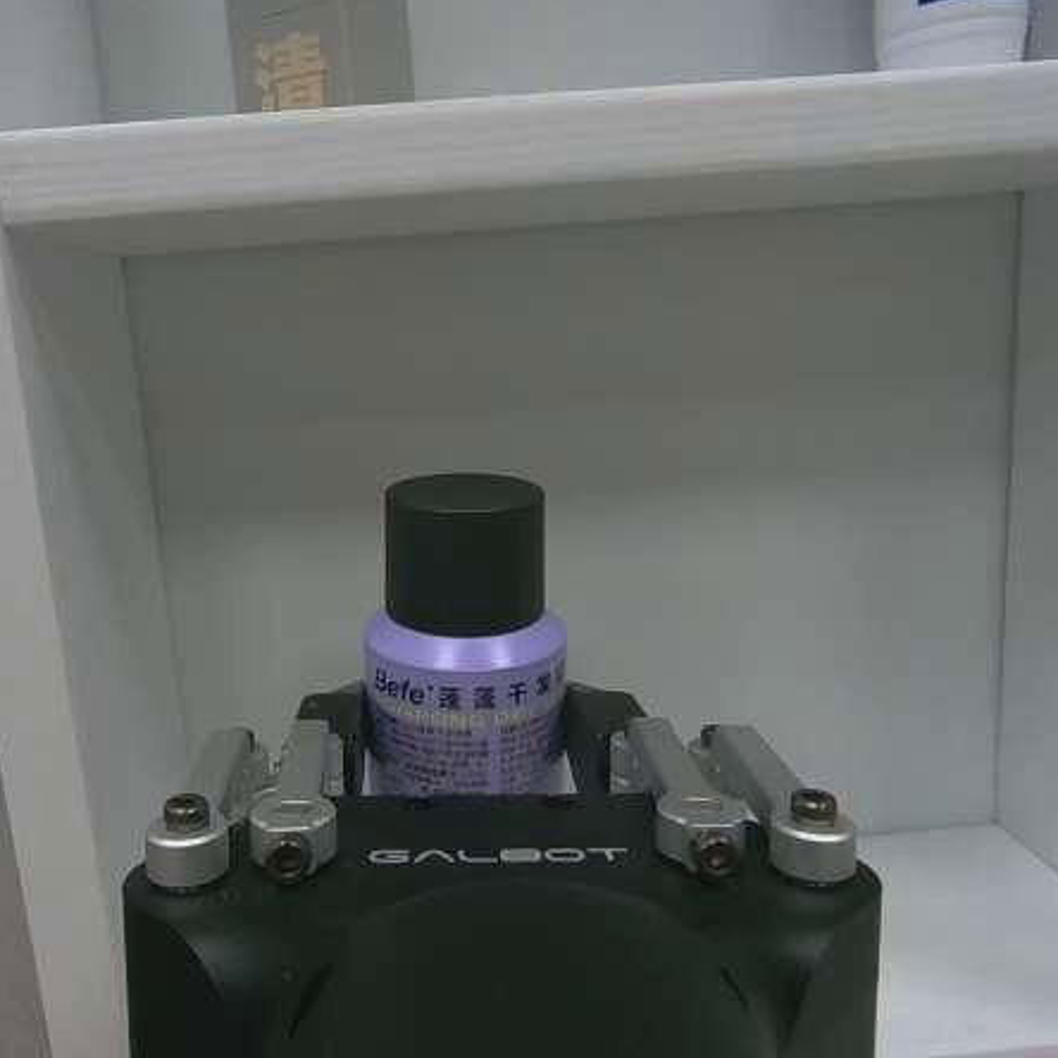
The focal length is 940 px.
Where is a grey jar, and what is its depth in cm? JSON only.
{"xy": [315, 32], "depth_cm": 20.5}
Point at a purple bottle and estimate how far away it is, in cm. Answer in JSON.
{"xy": [463, 627], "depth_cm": 19.4}
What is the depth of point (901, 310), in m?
0.28
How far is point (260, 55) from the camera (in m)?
0.21
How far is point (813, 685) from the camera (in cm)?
30.2
